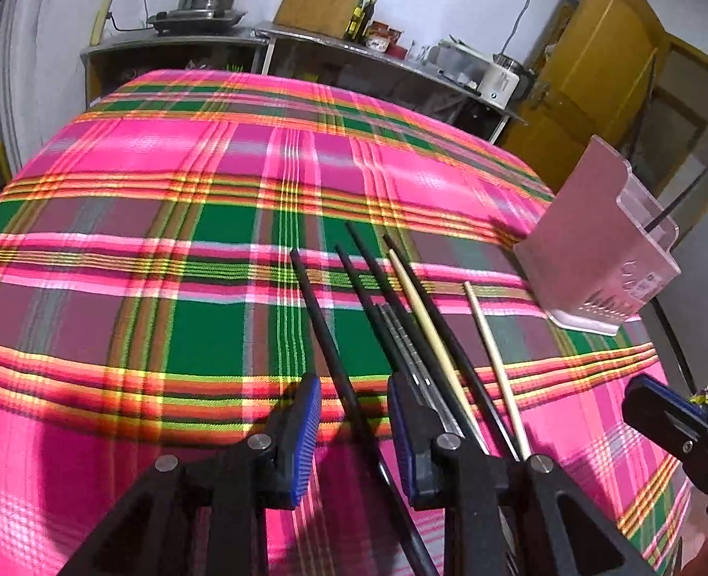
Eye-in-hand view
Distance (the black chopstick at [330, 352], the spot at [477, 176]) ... 12.9 inches
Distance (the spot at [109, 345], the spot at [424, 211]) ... 9.4 inches
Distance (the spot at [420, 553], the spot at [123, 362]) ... 5.9 inches
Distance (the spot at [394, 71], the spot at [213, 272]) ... 59.6 inches
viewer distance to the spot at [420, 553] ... 3.6 inches
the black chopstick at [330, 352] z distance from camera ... 5.6 inches
